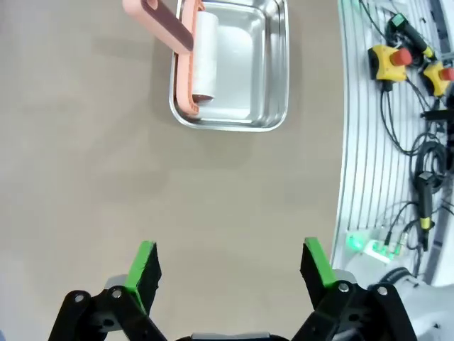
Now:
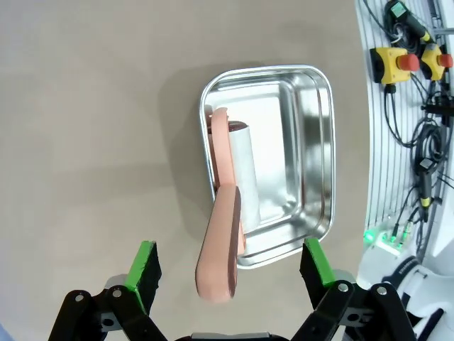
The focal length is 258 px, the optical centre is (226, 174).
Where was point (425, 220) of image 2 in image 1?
[425, 248]
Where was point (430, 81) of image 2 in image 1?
[434, 98]
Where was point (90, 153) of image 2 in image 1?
[102, 27]
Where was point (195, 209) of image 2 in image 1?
[163, 87]
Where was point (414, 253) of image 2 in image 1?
[408, 269]
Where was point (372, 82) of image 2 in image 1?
[369, 79]
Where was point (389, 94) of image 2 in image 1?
[385, 93]
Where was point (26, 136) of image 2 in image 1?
[64, 11]
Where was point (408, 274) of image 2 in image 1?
[397, 282]
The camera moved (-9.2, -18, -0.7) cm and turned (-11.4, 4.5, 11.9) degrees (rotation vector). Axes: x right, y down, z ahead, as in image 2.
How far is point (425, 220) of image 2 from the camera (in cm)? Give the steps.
Same point in image 1: (425, 248)
Lens distortion: too large to triangulate
Estimated depth ≈ 66.6 cm
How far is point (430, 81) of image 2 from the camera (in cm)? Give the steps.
Same point in image 1: (434, 98)
Lens distortion: too large to triangulate
Estimated depth ≈ 55.3 cm
